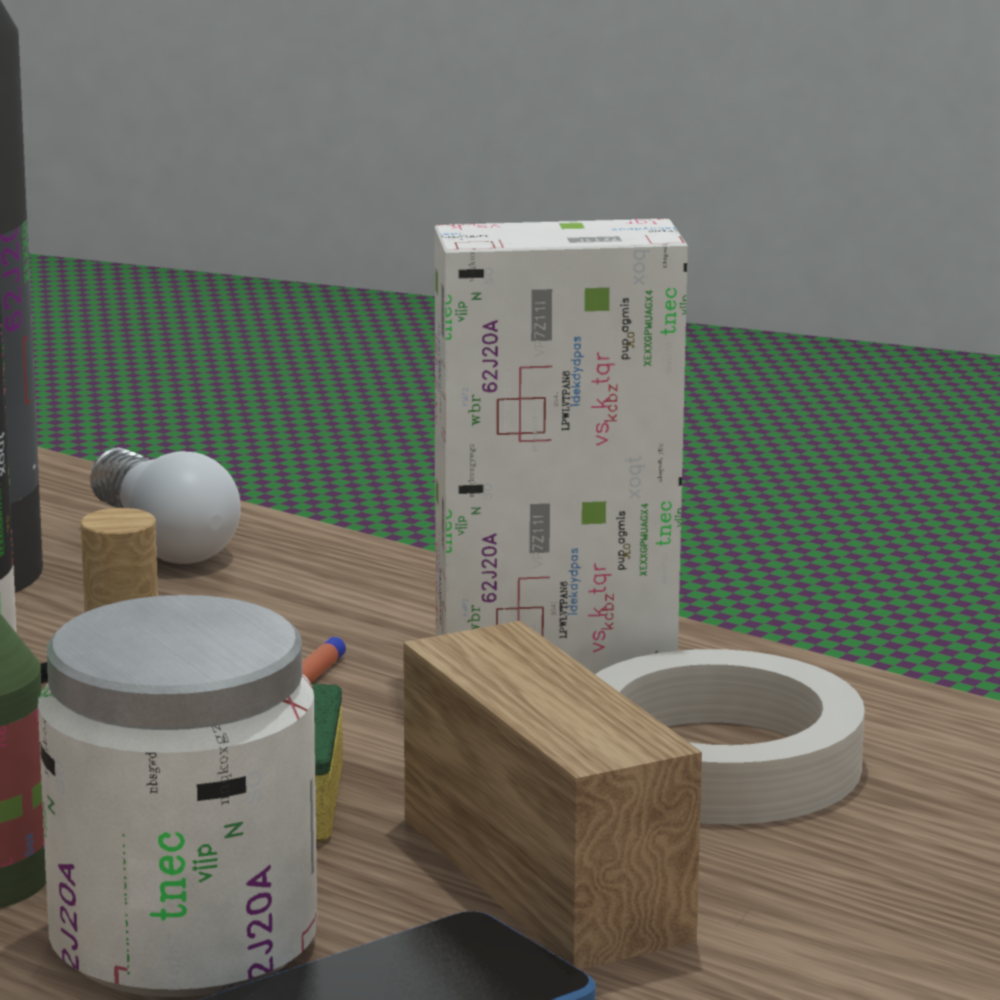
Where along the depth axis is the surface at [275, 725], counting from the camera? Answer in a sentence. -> In camera coordinates, the surface at [275, 725] has a depth of 101.1 centimeters.
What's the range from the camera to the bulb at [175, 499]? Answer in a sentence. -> Looking through the camera, the bulb at [175, 499] is about 137.0 centimeters away.
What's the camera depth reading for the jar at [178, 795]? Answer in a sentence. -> Seen from the camera, the jar at [178, 795] lies at a depth of 100.0 centimeters.
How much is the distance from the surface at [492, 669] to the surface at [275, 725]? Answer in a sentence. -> The direct distance between the surface at [492, 669] and the surface at [275, 725] works out to 12.0 centimeters.
